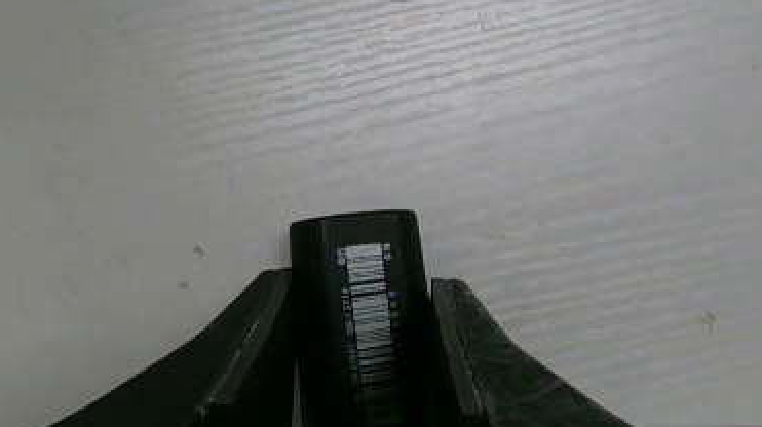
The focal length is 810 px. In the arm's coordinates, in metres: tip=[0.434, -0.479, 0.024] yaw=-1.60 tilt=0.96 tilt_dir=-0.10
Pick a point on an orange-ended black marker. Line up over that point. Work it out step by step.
Orange-ended black marker: pixel (360, 276)
Spot straight below the gripper: (364, 291)
Offset right in the picture ≈ -0.001 m
Offset up in the picture ≈ 0.003 m
Picture right, in the arm's axes = (cos(yaw), sin(yaw)) = (cos(-1.60), sin(-1.60)) = (-0.029, -1.000)
Picture up, in the arm's axes = (-sin(yaw), cos(yaw)) = (1.000, -0.029)
Move = offset right × picture right + offset up × picture up = -0.001 × (-0.029, -1.000) + 0.003 × (1.000, -0.029) = (0.003, 0.001) m
Target = tip + move = (0.434, -0.479) + (0.003, 0.001) = (0.437, -0.478) m
Length of the move = √(0.003² + 0.001²) = 0.003 m
Lined up before moving (within 0.02 m)? 0.003 < 0.02, so yes
